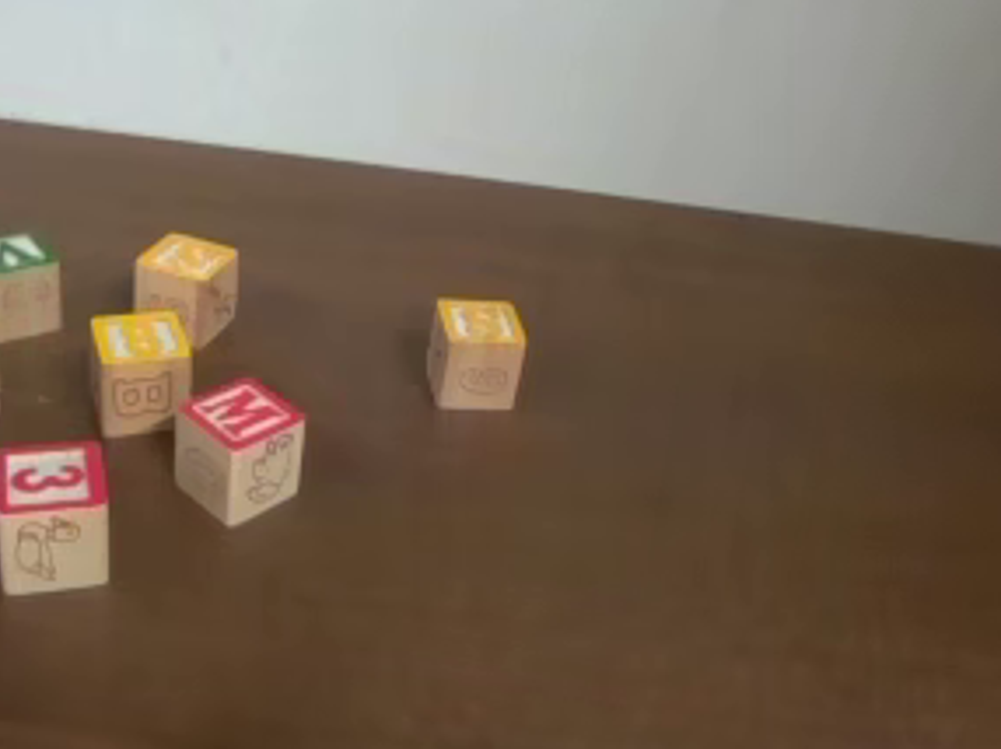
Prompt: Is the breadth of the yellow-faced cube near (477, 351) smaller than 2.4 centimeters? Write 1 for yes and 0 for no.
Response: 0

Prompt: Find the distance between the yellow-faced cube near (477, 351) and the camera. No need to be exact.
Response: 42 centimeters.

